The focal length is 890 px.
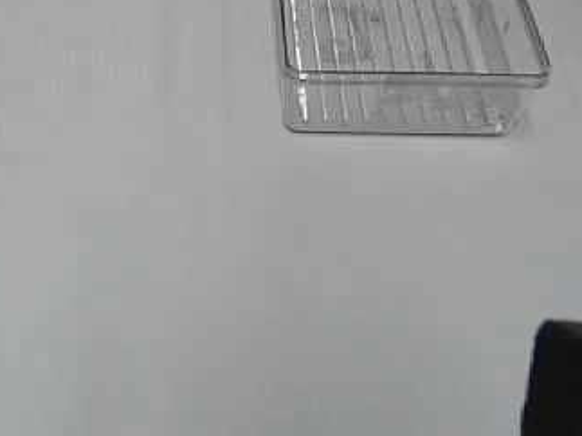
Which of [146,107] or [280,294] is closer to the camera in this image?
[280,294]

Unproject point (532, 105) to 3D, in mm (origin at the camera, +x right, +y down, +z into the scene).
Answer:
(133, -63, 515)

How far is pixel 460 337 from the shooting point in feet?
1.37

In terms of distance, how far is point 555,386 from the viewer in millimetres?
120

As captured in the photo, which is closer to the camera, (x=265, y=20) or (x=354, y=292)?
(x=354, y=292)

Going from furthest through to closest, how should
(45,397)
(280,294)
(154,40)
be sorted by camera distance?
(154,40)
(280,294)
(45,397)

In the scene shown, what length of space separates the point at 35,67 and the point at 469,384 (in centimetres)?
28.2

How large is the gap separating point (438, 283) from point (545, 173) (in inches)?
3.78

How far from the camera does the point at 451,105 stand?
47.8cm

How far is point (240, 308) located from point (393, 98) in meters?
0.14

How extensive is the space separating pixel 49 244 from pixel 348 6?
0.24m

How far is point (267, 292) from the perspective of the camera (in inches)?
16.49

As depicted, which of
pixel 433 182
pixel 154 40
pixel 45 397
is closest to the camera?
pixel 45 397

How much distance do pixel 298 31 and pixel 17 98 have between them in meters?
0.17

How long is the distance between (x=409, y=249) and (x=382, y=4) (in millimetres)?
182

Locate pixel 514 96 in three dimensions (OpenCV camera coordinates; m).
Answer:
(0.114, -0.063, 0.475)

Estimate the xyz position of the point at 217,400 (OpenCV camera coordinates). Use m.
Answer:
(-0.032, 0.077, 0.383)

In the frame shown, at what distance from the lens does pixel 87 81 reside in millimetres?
485

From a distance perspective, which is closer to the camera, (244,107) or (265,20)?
(244,107)

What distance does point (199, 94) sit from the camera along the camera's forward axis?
48.9 centimetres

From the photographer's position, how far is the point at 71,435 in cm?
36.6

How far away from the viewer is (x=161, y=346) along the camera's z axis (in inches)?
15.55

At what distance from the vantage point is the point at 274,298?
0.42 metres
